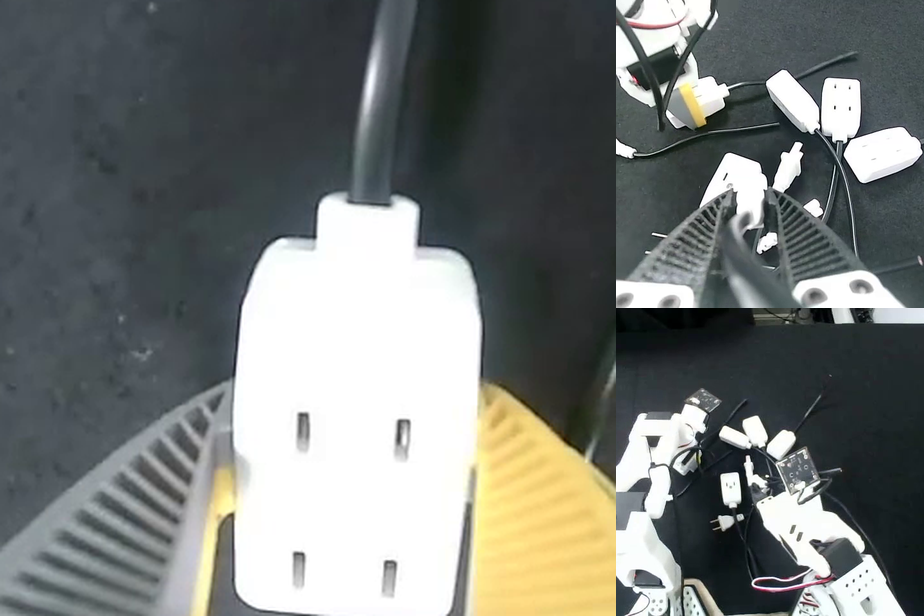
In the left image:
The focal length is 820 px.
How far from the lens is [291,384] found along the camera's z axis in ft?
0.319

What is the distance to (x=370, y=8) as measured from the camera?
0.323ft

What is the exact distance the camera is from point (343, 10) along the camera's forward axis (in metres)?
0.099

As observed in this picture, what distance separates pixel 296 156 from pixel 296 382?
3.0 cm

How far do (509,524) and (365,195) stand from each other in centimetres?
4.0

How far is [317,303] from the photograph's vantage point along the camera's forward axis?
0.095m

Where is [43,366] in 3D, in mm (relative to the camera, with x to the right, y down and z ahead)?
(-39, 9, 121)

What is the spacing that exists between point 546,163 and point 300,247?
3.3cm

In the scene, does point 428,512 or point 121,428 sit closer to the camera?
point 428,512

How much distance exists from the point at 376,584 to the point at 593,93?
6.8cm

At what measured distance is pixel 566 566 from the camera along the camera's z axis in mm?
83

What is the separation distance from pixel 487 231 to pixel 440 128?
0.015 m

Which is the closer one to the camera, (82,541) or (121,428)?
(82,541)

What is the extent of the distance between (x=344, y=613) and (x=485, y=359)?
3.9 centimetres

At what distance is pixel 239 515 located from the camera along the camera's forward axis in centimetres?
10.6

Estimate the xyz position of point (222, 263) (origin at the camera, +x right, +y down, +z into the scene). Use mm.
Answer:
(-12, -6, 113)

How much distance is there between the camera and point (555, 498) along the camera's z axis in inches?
3.63

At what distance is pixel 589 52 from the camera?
0.099 m

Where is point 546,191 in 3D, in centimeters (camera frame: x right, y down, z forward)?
(3.1, -1.5, 10.6)

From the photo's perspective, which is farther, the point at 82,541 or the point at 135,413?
the point at 135,413

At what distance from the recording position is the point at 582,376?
11.5cm
